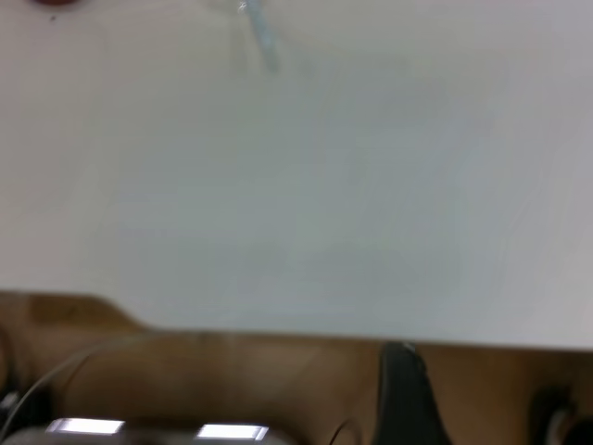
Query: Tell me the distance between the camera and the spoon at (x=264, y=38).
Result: around 507 mm
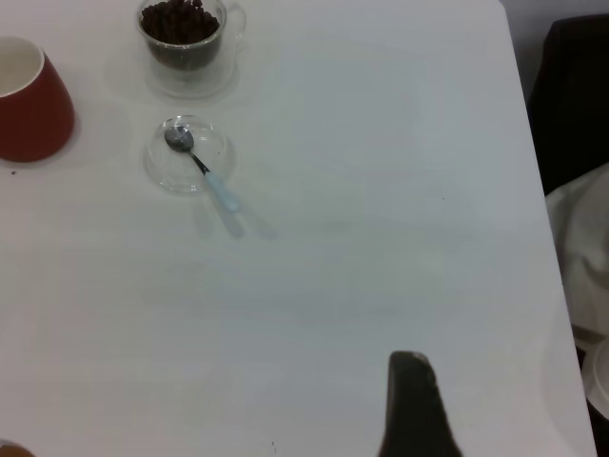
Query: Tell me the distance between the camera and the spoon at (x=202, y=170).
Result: around 567 mm
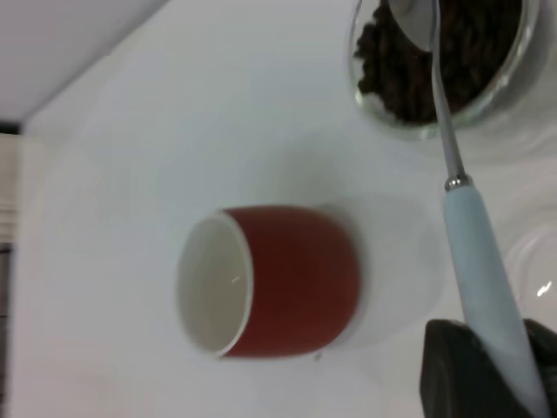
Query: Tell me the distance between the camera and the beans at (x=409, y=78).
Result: around 224 mm
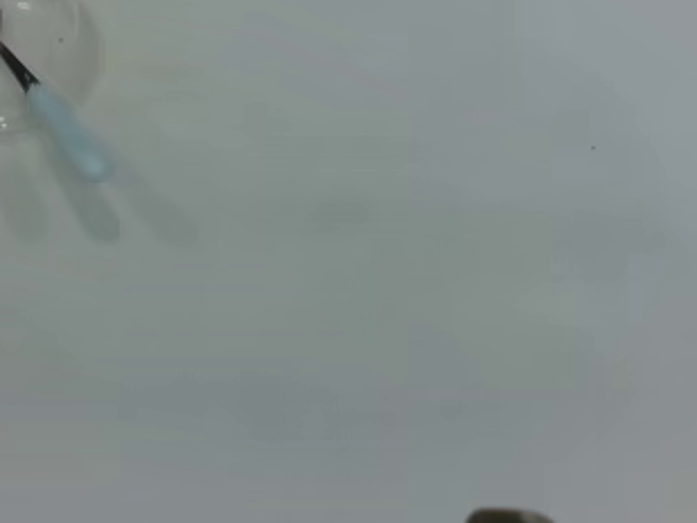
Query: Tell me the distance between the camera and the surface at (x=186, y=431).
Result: around 493 mm
